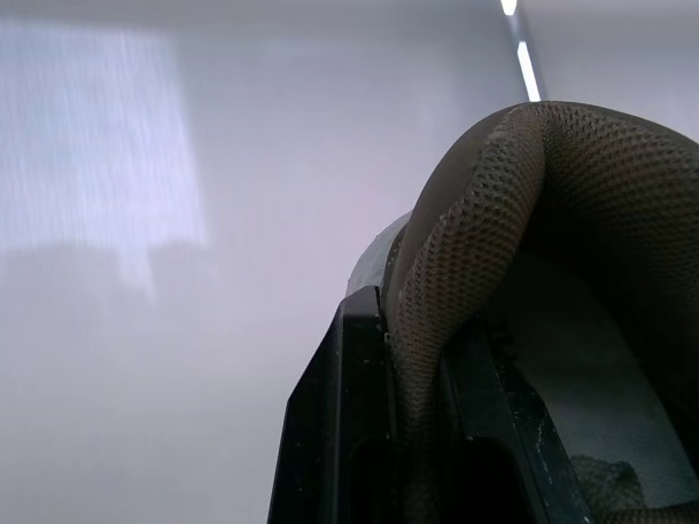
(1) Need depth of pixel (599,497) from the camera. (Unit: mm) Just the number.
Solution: 76
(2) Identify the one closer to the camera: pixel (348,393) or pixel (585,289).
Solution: pixel (348,393)
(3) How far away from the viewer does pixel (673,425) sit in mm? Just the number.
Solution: 91
